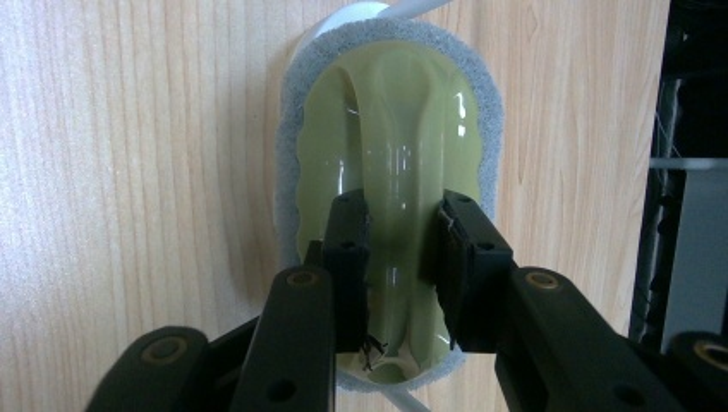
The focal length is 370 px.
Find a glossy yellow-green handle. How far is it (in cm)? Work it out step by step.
Position in the image: (390, 141)
Endpoints: (389, 42), (389, 381)
Size in pixels = 381 - 42 = 339 px
True size ~ 9.2 cm
Distance = focal length * true size / size in pixels = 370 * 9.2 / 339 = 10.0 cm
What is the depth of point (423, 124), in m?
0.094
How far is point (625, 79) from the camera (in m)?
0.304
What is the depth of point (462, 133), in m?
0.108
